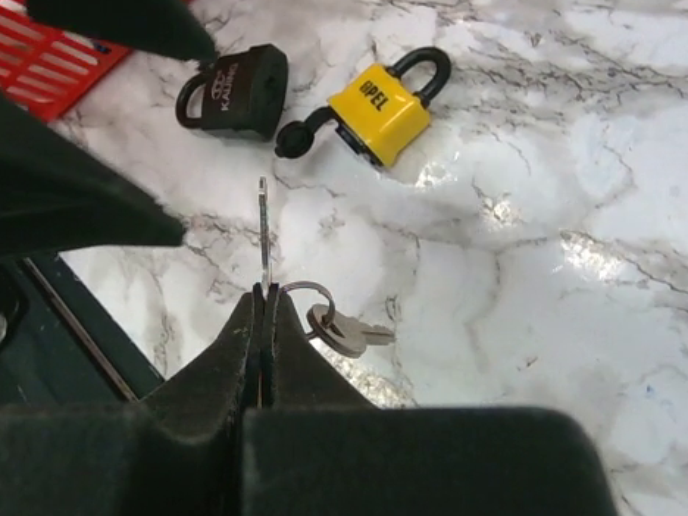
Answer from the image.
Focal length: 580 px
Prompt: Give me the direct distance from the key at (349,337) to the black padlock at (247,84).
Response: About 0.223 m.

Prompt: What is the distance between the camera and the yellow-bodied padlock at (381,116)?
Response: About 0.291 m.

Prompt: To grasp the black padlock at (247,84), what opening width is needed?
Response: About 0.050 m.

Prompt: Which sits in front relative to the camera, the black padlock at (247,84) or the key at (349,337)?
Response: The key.

